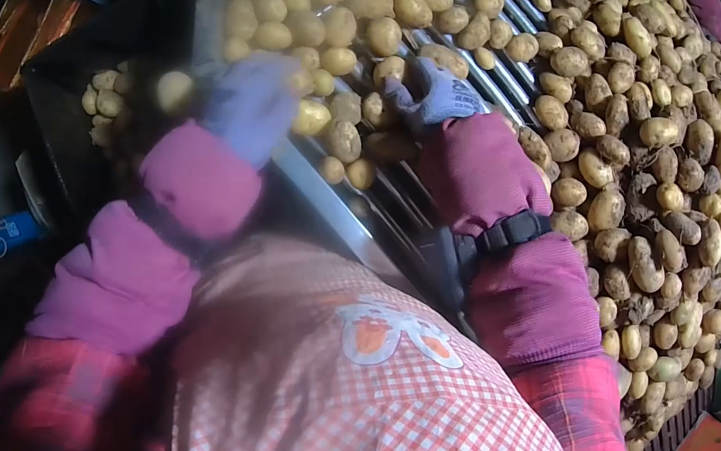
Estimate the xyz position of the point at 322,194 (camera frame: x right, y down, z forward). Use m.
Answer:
(-0.037, -0.031, 0.379)

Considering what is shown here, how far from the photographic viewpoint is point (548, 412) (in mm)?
205

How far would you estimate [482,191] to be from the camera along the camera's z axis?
300 mm

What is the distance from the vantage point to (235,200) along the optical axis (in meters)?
0.278

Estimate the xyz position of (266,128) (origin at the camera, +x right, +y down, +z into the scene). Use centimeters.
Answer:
(-7.4, -7.9, 29.5)

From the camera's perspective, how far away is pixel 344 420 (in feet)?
0.420

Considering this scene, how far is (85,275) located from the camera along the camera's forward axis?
21.5cm

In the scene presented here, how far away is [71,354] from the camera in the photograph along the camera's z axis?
0.181 meters

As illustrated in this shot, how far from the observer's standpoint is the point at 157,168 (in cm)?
24.5

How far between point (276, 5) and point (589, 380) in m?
0.452

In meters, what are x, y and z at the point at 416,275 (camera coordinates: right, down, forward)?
(0.060, 0.053, 0.405)

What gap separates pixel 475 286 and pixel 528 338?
0.066 m

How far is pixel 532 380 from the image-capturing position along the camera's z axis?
0.236 meters

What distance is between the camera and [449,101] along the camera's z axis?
35.1cm
